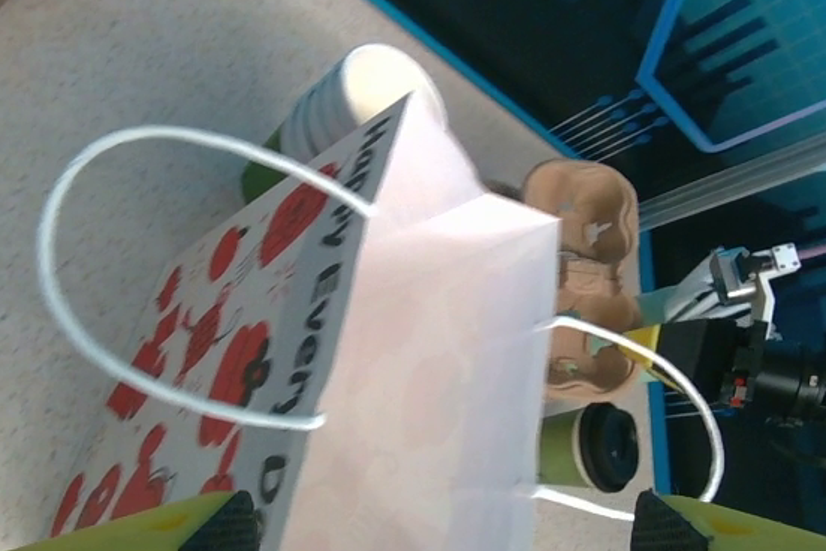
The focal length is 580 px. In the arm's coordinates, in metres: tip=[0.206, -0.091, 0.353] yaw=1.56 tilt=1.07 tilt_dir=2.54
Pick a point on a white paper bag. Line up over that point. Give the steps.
White paper bag: pixel (437, 340)
Where the gripper would land: (11, 516)
Error right in the picture ≈ 0.148 m
Error up in the picture ≈ 0.096 m
Picture right, in the arm's axes = (cos(yaw), sin(yaw)) = (cos(1.56), sin(1.56)) = (0.011, 1.000)
Picture up, in the arm's axes = (-sin(yaw), cos(yaw)) = (-1.000, 0.011)
Move = error right · picture right + error up · picture up = 0.148 · (0.011, 1.000) + 0.096 · (-1.000, 0.011) = (-0.094, 0.149) m
Target = tip + move = (0.206, -0.091) + (-0.094, 0.149) = (0.112, 0.058) m
Distance to move = √((-0.094)² + 0.149²) = 0.176 m
Lined up already (within 0.02 m)? 0.176 ≥ 0.02, so no
